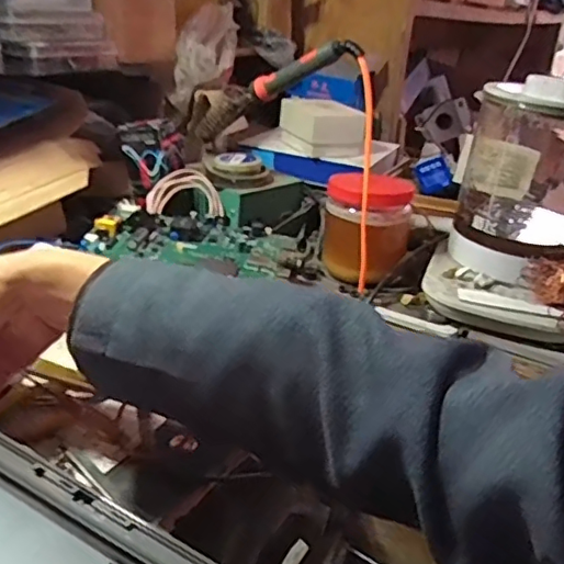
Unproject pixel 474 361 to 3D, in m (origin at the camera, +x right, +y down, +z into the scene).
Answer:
(0.102, 0.042, 0.329)

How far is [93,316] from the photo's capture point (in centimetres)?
38.9

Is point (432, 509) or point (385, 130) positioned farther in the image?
point (385, 130)

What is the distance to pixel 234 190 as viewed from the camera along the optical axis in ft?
2.375

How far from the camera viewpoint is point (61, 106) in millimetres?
719

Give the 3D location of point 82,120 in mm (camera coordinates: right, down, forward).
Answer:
(-222, -182, 723)

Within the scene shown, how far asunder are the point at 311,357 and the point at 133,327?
0.364ft

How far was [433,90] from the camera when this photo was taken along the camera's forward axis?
171.8cm

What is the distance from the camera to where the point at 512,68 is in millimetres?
1839

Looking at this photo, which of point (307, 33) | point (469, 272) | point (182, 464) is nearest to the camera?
point (182, 464)

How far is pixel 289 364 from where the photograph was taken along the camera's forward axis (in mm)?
340

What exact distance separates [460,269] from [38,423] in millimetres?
413

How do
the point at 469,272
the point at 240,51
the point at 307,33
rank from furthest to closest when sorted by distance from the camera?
the point at 307,33
the point at 240,51
the point at 469,272

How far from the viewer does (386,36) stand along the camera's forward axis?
1081 mm

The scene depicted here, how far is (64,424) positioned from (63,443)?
15 millimetres

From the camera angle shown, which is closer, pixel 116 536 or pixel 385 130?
pixel 116 536

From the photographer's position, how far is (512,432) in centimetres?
26.3

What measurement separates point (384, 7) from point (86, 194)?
0.614 meters

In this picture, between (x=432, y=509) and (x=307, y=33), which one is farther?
(x=307, y=33)

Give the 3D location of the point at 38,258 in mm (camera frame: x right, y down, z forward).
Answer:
(-158, -16, 426)

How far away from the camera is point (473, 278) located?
63.1 centimetres

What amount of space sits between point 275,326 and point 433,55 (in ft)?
5.788

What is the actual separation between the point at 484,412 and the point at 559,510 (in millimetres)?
54
